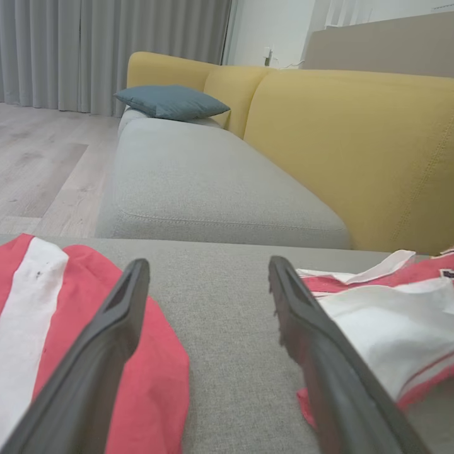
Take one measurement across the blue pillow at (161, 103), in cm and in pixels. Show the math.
Physical size ~ 54.1 cm
Opposite edges: (124, 103), (222, 103)
Size in pixels = 222 - 124 = 98 px
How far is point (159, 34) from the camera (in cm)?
315.9
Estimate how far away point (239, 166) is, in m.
0.882
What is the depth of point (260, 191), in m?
0.723
